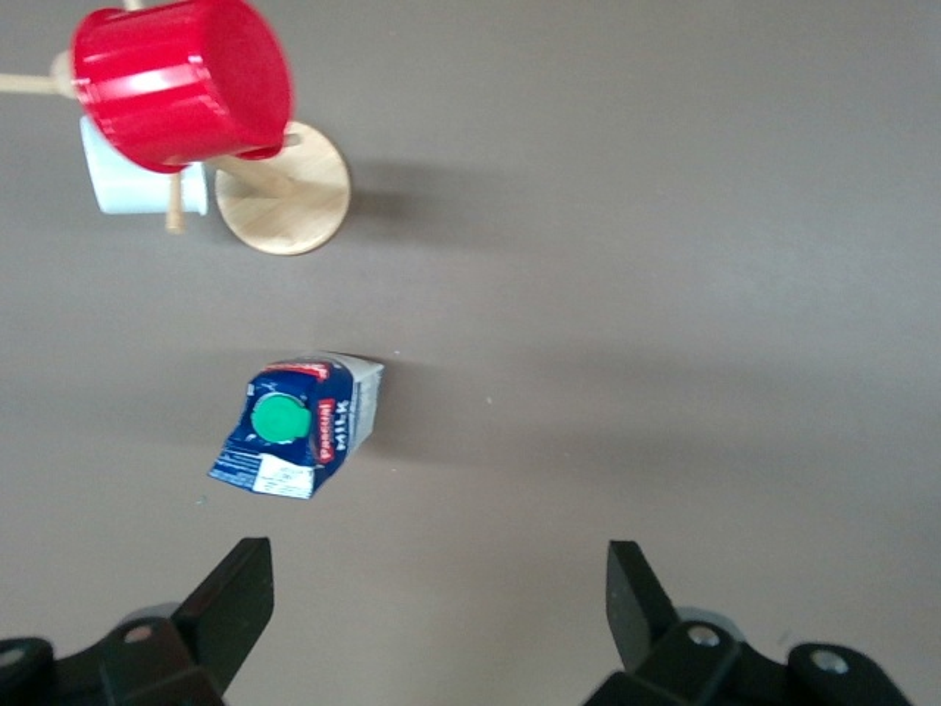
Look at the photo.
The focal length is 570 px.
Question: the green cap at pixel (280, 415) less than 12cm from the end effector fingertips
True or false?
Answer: false

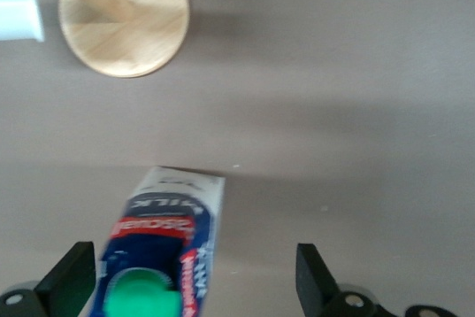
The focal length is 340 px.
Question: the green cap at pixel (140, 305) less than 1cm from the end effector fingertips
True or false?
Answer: false

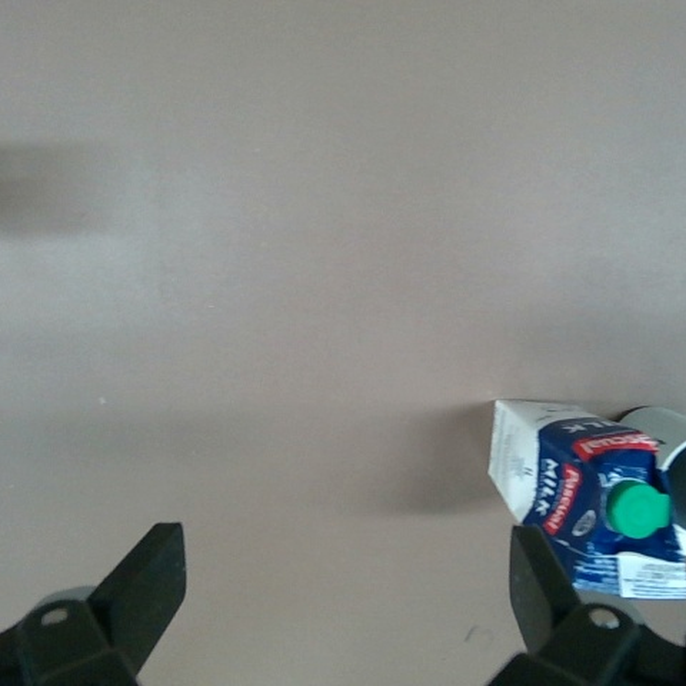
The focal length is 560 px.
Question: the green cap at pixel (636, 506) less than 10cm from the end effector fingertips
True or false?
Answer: false

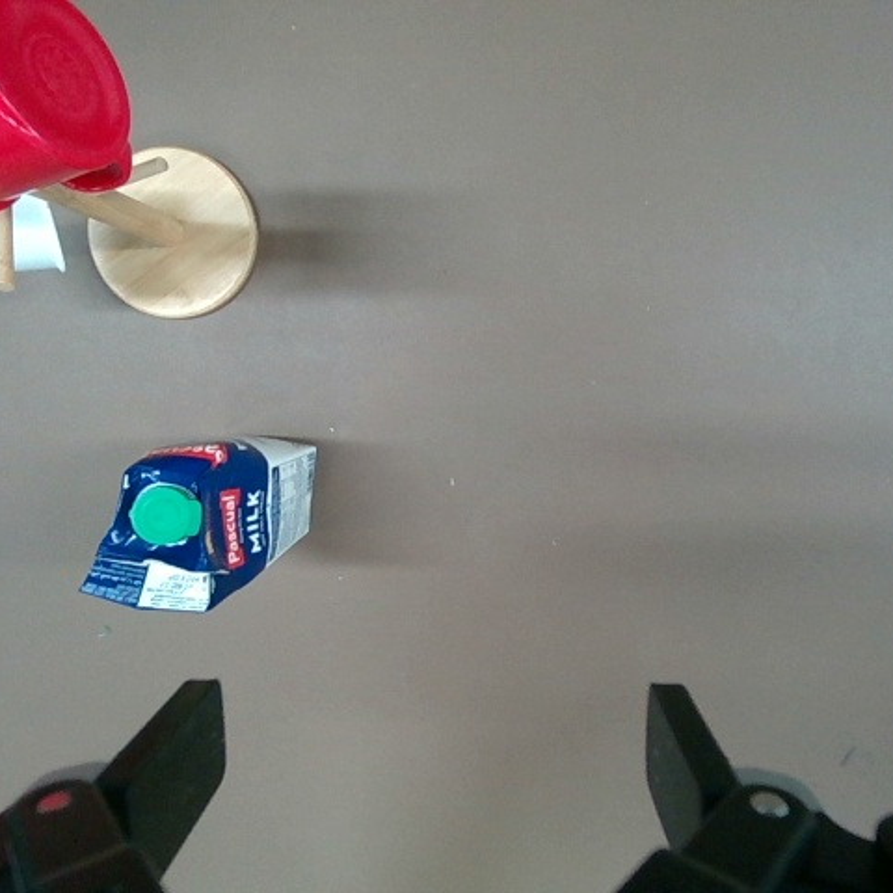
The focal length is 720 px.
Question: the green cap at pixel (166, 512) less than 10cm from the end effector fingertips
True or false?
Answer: false

